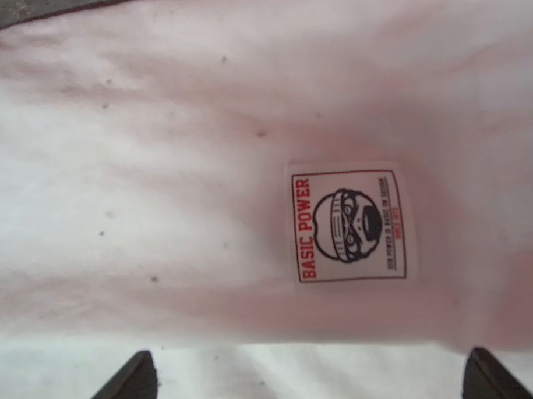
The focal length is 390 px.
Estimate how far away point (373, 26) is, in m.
0.138
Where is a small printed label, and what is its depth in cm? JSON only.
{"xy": [348, 208], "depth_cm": 13.1}
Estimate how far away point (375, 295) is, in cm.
13.0
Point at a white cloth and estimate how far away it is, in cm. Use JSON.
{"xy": [22, 213], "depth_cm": 14.7}
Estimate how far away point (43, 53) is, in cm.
15.4
